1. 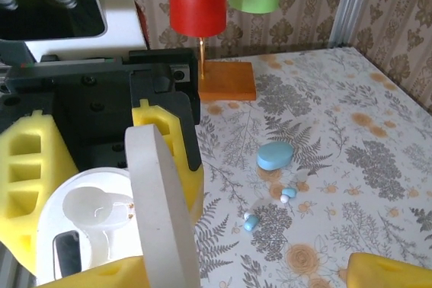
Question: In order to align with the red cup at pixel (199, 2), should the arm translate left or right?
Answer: I'd say left.

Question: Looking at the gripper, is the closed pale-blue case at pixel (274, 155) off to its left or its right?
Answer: From what I can see, right.

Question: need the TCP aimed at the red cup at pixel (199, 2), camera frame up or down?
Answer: Up, in its own frame.

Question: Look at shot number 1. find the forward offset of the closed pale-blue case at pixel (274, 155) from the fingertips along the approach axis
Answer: 13.7 inches ahead.

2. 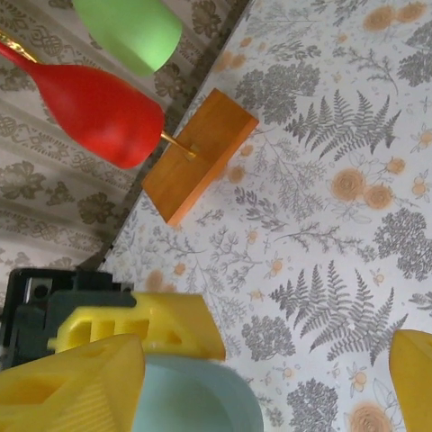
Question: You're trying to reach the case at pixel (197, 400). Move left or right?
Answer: Should be left.

